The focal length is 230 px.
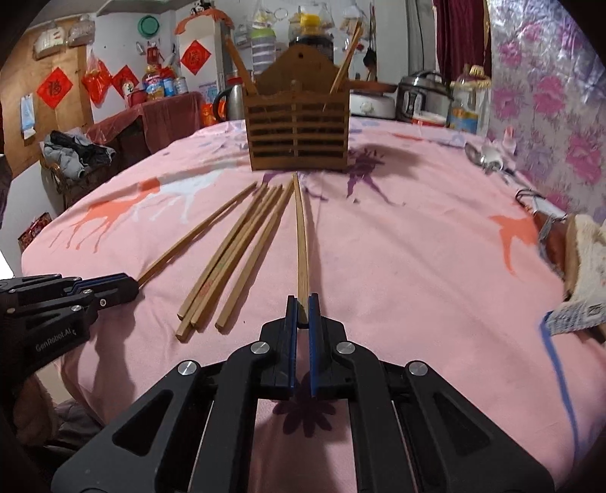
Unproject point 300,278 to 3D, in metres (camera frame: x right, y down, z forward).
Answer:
(-0.002, 0.021, 0.153)

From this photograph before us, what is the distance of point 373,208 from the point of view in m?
0.229

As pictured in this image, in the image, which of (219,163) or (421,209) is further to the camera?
(219,163)

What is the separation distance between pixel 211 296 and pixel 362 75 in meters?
2.585

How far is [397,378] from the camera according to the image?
0.067m

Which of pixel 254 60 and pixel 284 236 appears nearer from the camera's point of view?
pixel 284 236

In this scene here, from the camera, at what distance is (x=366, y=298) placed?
0.470 ft

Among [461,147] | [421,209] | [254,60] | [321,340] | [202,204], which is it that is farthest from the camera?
[254,60]

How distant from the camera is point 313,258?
0.580ft

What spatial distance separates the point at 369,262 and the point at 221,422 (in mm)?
146

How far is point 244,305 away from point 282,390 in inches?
3.32

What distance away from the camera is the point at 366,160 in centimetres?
34.6

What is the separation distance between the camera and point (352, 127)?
543 mm

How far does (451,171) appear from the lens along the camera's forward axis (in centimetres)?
31.4

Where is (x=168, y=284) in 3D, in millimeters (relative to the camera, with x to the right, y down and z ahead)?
(-104, 30, 158)

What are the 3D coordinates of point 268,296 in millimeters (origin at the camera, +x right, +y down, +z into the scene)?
(-22, 33, 150)

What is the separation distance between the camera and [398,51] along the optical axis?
1.487 metres

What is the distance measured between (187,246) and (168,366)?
117 millimetres

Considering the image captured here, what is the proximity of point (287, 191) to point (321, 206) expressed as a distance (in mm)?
51

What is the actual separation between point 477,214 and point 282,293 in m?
0.231

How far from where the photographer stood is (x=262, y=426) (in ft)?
0.271

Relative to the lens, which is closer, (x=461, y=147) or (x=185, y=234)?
(x=185, y=234)

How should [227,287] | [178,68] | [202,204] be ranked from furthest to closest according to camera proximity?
[178,68]
[202,204]
[227,287]
